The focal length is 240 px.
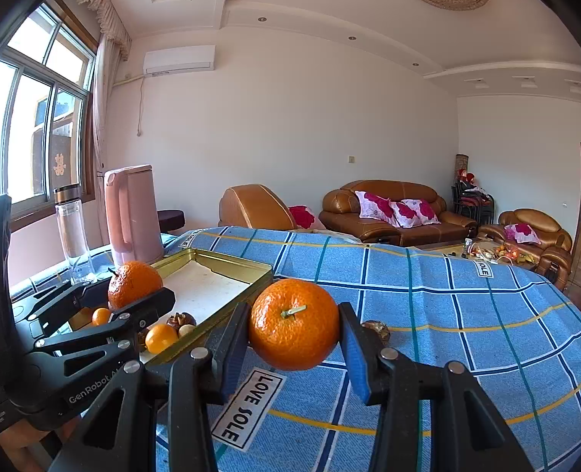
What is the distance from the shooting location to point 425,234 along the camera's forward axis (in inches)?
88.41

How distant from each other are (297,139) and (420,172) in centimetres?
206.1

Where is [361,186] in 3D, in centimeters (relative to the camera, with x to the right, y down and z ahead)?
(85.8, -60.6, 270.7)

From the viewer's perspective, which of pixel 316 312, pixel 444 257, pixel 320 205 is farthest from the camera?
pixel 320 205

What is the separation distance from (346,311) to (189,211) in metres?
2.579

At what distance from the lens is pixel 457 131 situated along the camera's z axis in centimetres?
332.0

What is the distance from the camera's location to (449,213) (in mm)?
2861

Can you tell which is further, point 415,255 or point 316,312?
point 415,255

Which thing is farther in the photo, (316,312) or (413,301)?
(413,301)

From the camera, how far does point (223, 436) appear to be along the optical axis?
0.440 ft

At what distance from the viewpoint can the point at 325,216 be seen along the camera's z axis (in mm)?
2617

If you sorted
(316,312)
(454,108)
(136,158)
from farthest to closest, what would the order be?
(454,108) → (136,158) → (316,312)

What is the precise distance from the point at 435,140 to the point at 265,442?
14.150 ft

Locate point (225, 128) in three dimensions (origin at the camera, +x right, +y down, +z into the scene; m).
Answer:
(-0.705, -1.170, 2.281)

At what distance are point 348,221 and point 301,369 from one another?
2290mm

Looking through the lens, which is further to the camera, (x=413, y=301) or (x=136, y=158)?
(x=136, y=158)

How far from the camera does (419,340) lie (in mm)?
239

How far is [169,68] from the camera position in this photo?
1773 mm

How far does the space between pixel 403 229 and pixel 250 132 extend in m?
1.930

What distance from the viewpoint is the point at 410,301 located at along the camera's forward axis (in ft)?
1.022

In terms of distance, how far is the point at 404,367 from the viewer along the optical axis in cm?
6.1

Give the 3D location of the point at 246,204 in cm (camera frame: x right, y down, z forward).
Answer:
(-26.5, -19.3, 140.2)

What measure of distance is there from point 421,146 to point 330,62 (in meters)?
1.887
